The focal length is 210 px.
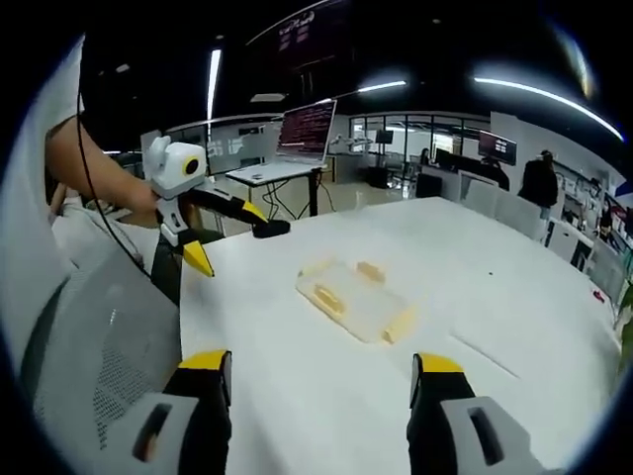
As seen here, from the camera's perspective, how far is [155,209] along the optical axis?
8.59 inches

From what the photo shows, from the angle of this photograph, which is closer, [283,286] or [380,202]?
[283,286]

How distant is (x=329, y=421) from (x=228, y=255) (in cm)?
39.5

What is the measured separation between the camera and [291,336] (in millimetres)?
259

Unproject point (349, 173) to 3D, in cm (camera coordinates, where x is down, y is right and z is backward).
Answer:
(-192.8, 77.6, -474.5)

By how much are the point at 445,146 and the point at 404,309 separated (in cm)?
533.5

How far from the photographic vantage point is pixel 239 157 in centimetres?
491.0

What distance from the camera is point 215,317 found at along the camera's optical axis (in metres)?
0.284

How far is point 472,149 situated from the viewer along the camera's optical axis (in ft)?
11.099

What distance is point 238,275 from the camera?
380mm

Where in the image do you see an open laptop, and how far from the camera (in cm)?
[303,134], 69.0 cm

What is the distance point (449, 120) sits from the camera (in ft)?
11.637

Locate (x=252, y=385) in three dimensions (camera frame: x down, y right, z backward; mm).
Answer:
(149, -73, -193)

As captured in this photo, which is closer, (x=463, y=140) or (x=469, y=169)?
(x=469, y=169)

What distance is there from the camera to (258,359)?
0.226 metres

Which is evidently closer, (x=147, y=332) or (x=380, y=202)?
(x=147, y=332)

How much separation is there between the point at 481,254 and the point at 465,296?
227 mm

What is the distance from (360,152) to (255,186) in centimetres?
494.8
